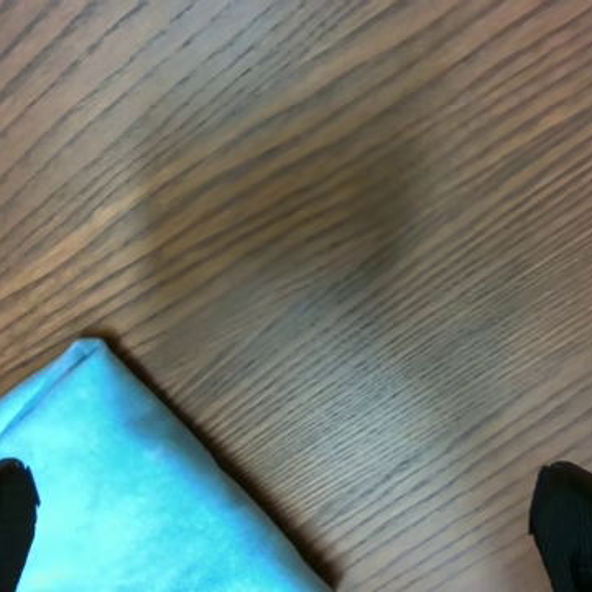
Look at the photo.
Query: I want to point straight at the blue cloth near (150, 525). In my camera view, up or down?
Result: Down.
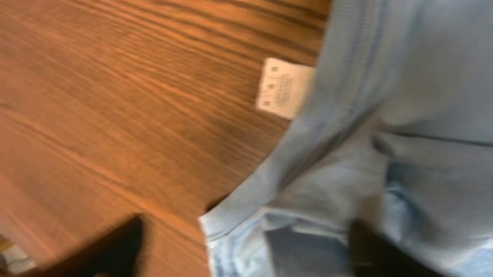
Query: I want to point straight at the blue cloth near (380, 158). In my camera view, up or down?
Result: Up.
